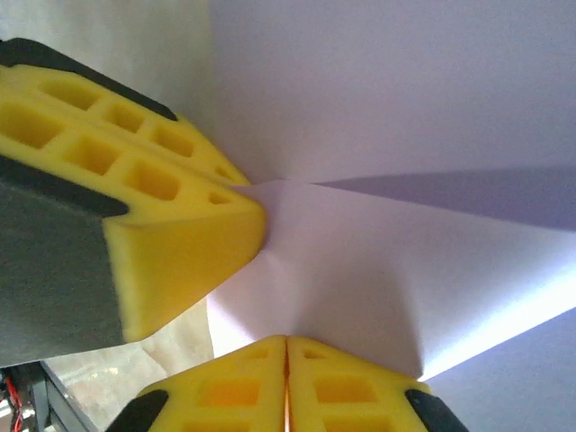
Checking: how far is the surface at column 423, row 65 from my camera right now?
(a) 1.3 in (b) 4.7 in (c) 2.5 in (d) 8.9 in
c
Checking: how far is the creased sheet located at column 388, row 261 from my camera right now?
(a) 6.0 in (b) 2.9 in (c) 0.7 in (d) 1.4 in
b
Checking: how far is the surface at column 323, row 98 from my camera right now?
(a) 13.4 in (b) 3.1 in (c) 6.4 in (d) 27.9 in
b
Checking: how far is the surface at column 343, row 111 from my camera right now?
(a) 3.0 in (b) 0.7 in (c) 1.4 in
a
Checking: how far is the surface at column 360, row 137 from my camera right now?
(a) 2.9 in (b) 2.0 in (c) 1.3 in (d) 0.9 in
a
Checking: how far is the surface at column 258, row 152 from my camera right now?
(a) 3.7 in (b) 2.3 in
a
